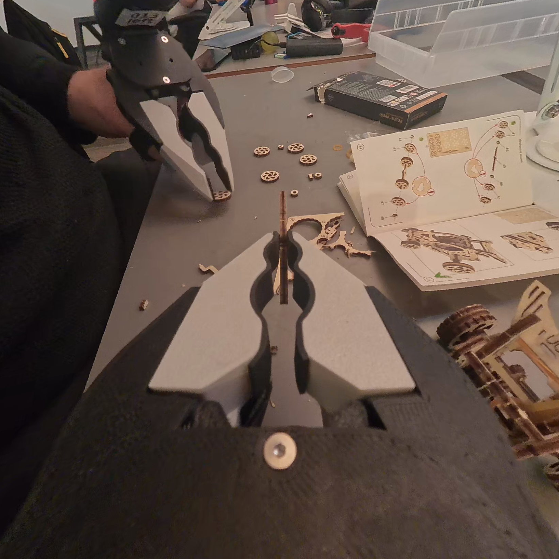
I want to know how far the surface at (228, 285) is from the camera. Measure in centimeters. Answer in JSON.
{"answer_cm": 9.6}
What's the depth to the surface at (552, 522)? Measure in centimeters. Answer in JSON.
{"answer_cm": 13.3}
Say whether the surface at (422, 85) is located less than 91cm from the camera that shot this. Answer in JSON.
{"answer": true}
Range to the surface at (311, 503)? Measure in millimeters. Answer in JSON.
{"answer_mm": 46}
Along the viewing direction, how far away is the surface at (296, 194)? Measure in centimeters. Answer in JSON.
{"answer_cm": 29.6}
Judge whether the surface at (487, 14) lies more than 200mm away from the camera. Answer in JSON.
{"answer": true}
